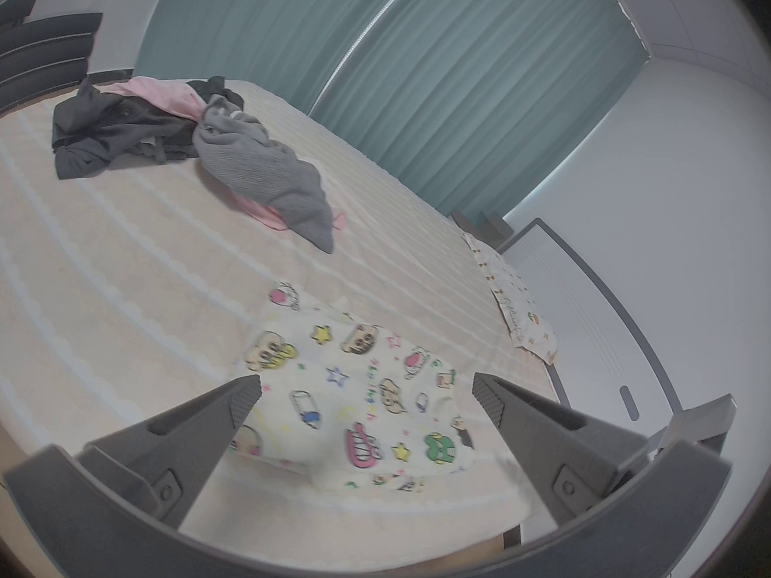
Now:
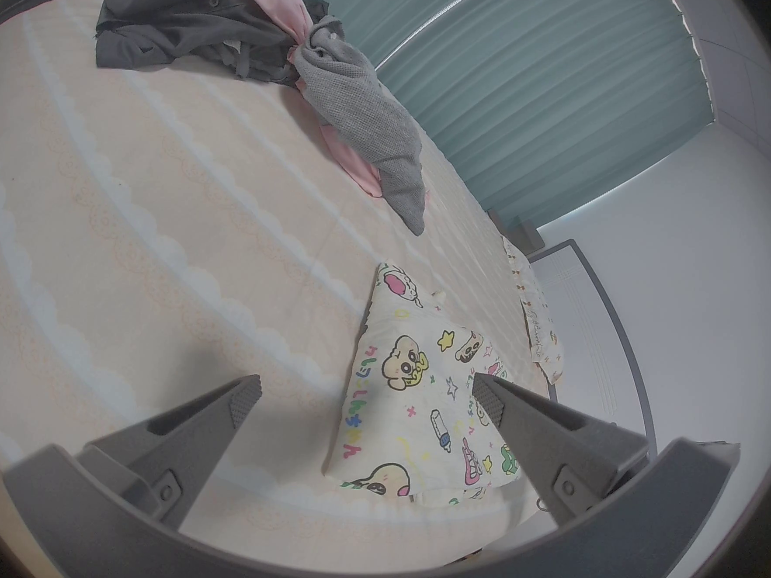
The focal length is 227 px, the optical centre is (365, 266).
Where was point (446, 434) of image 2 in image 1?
[313, 413]
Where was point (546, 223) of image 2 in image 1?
[510, 211]
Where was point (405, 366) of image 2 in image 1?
[264, 354]
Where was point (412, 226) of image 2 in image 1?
[322, 247]
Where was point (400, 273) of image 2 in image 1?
[285, 287]
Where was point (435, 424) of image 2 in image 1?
[297, 402]
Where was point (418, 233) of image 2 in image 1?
[329, 251]
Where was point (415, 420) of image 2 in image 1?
[269, 395]
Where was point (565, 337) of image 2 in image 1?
[552, 315]
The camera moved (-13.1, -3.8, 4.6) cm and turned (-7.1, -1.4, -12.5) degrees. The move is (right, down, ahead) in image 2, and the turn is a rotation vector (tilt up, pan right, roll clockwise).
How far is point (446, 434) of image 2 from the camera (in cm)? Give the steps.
Same point in image 1: (313, 413)
Lens distortion: too large to triangulate
Depth ≈ 15.5 cm
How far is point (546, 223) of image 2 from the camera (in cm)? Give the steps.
Same point in image 1: (510, 211)
Lens distortion: too large to triangulate
Depth ≈ 150.6 cm
